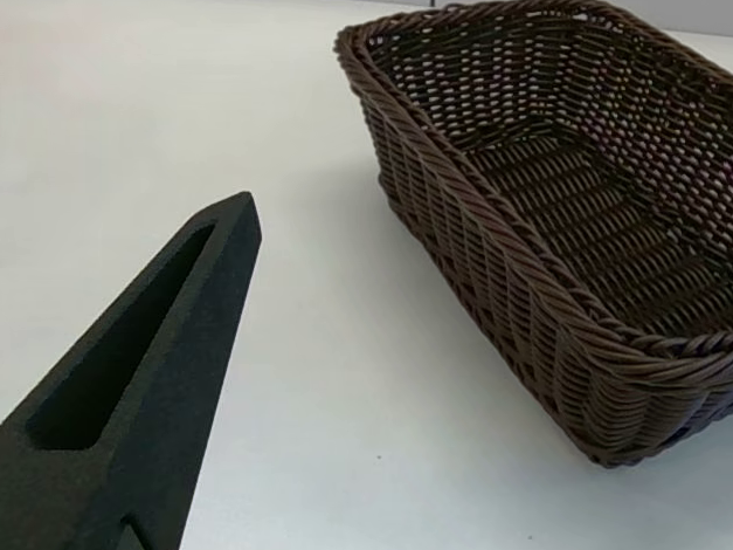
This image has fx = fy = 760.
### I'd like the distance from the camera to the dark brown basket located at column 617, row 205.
43.4 centimeters.

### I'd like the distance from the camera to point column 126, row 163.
49.8 centimeters.

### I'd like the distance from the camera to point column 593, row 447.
30.2 centimeters.

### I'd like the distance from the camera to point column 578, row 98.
48.2 centimeters.

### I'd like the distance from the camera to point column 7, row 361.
38.0 centimeters.

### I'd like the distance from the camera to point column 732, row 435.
32.1 centimeters.

